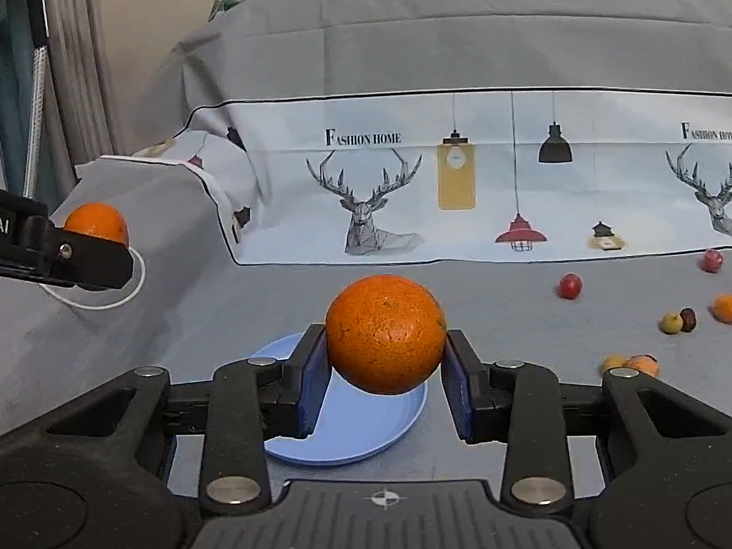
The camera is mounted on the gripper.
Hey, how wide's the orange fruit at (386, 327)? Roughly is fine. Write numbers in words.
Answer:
Three centimetres.
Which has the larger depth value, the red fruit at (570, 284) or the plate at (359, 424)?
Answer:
The red fruit.
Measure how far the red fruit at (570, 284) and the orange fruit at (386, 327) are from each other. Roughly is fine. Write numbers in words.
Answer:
Fifty-five centimetres.
